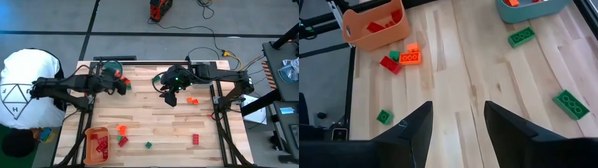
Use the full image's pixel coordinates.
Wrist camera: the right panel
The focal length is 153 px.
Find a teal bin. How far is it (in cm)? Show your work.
Location: (533, 11)
Edge pixels: (498, 11), (560, 11)
Span in the image = 560 - 498 = 62 px
True span: about 17.4 cm
Distance = focal length * true span / span in the image = 153 * 17.4 / 62 = 42.9 cm
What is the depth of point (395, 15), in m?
0.536
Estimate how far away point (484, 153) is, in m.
0.359
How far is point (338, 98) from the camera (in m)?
1.479
